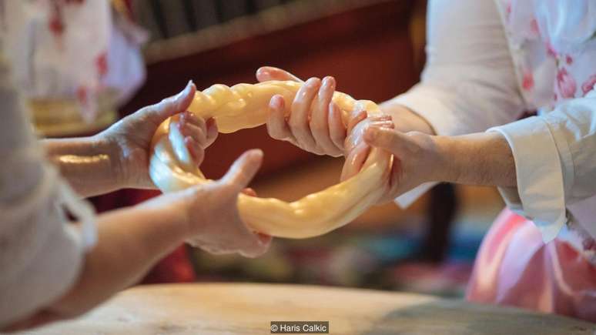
1. What's the camera depth reading for the pale yellow dough at 269,210? Give it in metres. Number only.
1.23
2. How far from the spot at pixel 162,175 is the pale yellow dough at 269,210? Give it in metres. Number only.
0.13
3. Please report how much more distance separates the camera from the spot at pixel 410,104 than from the spot at pixel 253,225. Give it in metres. Number only.
0.42
4. Looking at this photo, would you say the spot at pixel 588,56 is nearer to the camera than the spot at pixel 162,175? Answer yes or no.
no
